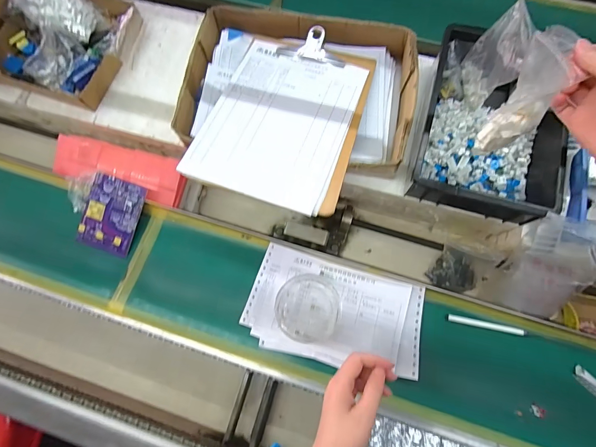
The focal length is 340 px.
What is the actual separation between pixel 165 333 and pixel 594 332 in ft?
2.437

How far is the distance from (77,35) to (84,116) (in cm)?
14.2

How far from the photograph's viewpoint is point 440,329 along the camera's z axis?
0.531m

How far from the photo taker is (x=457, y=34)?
0.531m

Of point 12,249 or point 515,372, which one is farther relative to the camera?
point 12,249

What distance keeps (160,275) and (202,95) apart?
1.010 ft

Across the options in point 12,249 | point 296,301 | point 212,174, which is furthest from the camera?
point 12,249

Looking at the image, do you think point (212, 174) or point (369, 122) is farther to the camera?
point (369, 122)

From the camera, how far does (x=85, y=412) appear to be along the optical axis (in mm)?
509

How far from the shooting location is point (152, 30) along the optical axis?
0.650 meters

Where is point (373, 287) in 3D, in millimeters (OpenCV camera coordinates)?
(120, 103, 541)

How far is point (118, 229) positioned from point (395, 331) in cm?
48.7

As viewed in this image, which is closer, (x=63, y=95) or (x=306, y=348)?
(x=306, y=348)

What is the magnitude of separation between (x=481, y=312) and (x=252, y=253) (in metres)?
0.372

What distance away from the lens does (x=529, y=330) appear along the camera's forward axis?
20.29 inches

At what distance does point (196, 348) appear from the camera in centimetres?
53.8

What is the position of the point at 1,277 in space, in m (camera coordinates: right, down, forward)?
(-0.517, 0.094, 0.589)

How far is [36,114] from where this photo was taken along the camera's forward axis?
659mm

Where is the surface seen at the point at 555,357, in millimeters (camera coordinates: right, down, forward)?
(388, 202, 509)

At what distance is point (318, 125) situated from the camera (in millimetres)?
521

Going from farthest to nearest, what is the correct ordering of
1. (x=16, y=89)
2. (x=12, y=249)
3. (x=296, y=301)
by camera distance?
(x=12, y=249)
(x=16, y=89)
(x=296, y=301)

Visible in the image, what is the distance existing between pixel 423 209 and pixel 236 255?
333 mm

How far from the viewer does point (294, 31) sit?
0.597m
